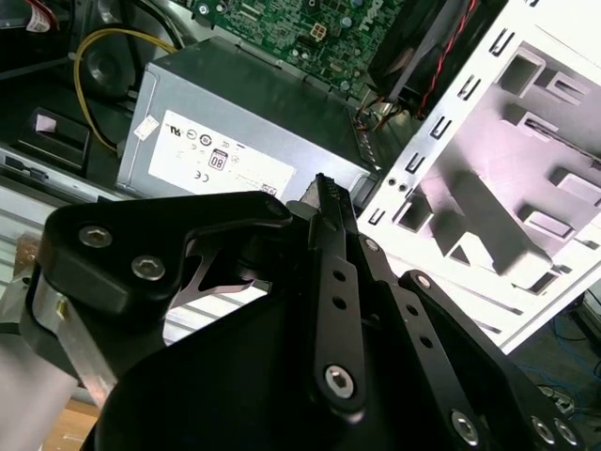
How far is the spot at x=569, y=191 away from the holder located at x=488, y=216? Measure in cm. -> 12.2 cm
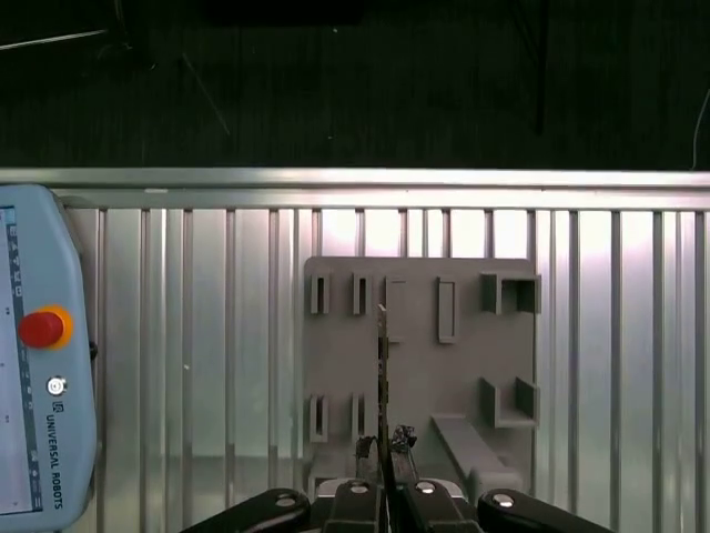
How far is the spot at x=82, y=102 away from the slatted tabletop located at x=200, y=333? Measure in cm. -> 114.5 cm
